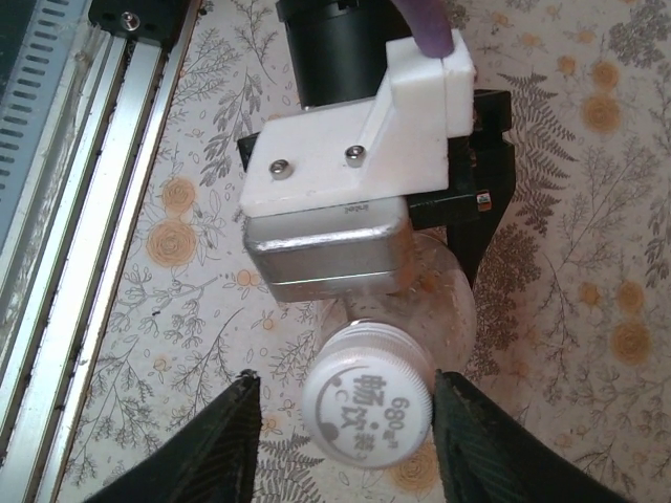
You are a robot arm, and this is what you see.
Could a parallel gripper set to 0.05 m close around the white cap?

yes

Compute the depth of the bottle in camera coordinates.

0.090 m

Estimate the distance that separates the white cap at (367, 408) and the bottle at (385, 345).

0.015 m

